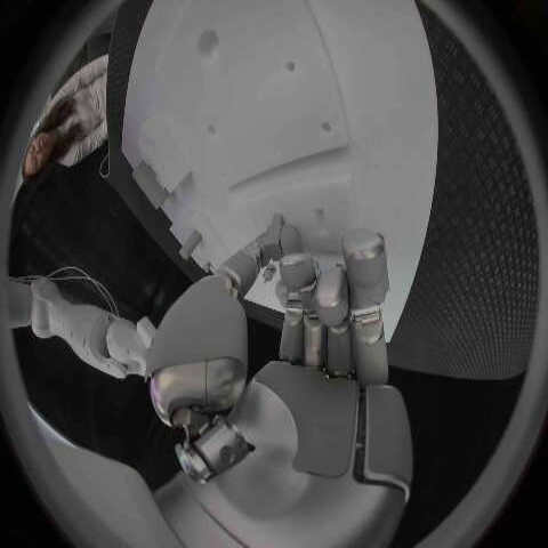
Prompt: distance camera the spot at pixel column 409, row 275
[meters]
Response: 0.108 meters.

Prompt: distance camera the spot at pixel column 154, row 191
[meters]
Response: 0.167 meters.

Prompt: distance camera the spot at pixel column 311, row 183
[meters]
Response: 0.095 meters.

